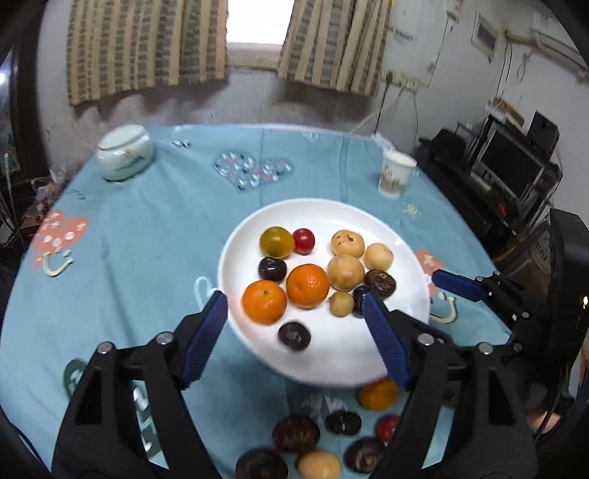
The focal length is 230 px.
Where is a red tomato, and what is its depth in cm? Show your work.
Position in the image: (304, 240)
Edges: (302, 228), (305, 255)
Apparent size = √((305 − 302)² + (255 − 228)²) = 27 px
Physical size ≈ 3.4 cm
Depth = focal length × physical size ÷ apparent size = 230 × 3.4 ÷ 27 = 29.0 cm
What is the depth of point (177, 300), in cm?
22.2
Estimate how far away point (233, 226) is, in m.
0.31
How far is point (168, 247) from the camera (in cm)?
26.9
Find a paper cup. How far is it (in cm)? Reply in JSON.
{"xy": [396, 173], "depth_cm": 39.3}
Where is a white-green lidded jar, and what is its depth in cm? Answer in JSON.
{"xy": [125, 153], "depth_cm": 32.0}
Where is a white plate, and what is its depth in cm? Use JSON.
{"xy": [331, 361], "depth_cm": 19.8}
